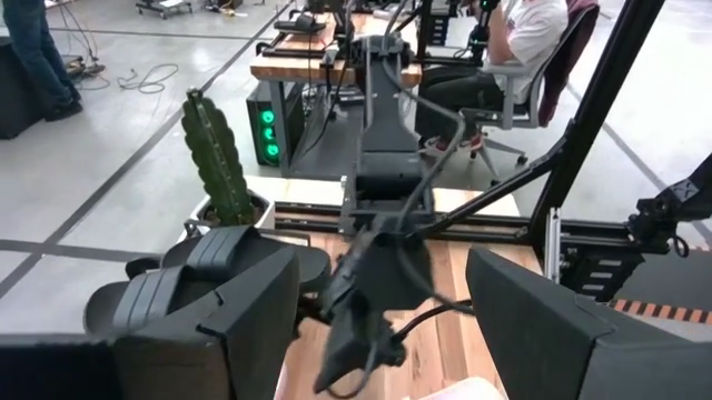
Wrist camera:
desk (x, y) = column 320, row 75
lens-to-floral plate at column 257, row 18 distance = not in this picture
